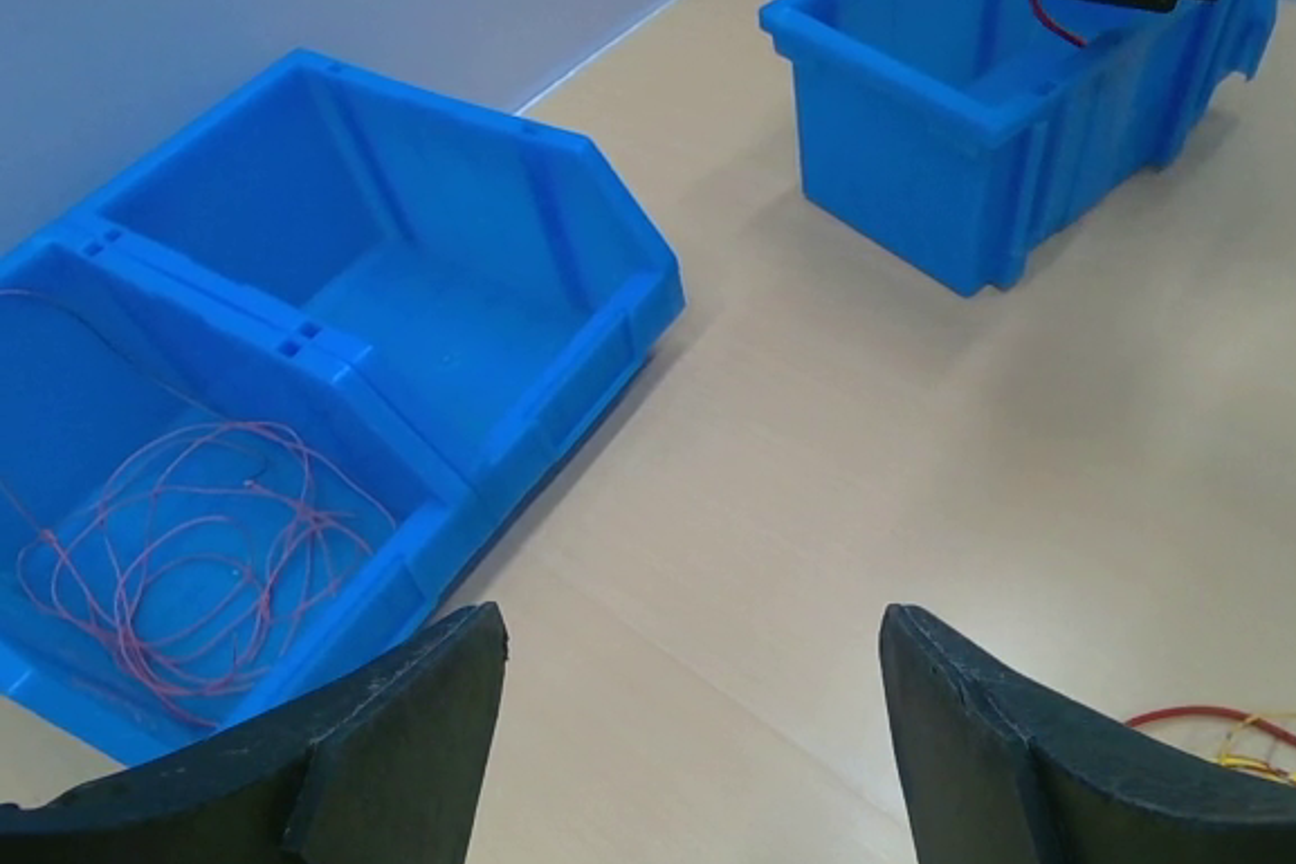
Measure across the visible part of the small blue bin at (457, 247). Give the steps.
True size: about 25.1 cm
Edge pixels: (227, 100), (609, 406)
Apparent size = sqrt((609 - 227)^2 + (406 - 100)^2) = 489 px
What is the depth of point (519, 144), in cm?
40.0
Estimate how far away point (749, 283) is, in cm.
48.8
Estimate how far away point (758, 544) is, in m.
0.397
